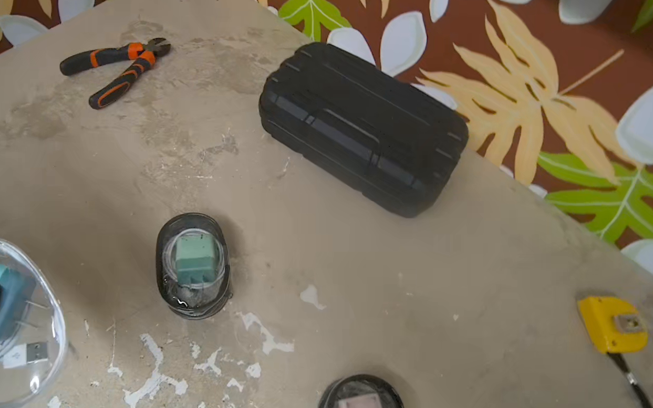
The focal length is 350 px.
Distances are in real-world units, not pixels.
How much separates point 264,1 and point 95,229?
483mm

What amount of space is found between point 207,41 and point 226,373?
0.477m

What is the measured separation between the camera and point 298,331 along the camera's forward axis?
0.368 meters

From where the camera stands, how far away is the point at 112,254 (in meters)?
0.360

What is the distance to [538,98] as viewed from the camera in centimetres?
50.3

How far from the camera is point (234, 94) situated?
1.719 ft

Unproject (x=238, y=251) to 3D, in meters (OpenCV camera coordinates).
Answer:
(-0.104, 0.052, 0.399)

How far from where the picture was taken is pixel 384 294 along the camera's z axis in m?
0.414

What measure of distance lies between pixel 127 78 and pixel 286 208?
288mm

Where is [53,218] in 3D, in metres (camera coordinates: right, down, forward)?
(-0.320, 0.014, 0.365)

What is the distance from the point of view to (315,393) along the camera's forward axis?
0.341 meters

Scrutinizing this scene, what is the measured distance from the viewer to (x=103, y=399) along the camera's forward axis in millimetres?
288

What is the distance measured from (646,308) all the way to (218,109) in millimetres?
586

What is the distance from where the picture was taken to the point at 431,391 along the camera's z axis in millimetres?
371

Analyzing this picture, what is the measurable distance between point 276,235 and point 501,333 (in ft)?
0.893

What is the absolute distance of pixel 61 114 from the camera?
44.0cm

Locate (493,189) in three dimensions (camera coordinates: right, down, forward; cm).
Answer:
(21.9, -1.4, 53.6)

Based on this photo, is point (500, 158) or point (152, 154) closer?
point (152, 154)

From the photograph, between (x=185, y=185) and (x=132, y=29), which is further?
(x=132, y=29)

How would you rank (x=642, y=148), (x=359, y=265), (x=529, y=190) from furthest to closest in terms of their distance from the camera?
(x=529, y=190) → (x=642, y=148) → (x=359, y=265)

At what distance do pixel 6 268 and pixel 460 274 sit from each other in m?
0.444

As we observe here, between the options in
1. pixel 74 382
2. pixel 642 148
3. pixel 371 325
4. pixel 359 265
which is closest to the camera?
pixel 74 382

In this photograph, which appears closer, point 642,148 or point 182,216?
point 182,216
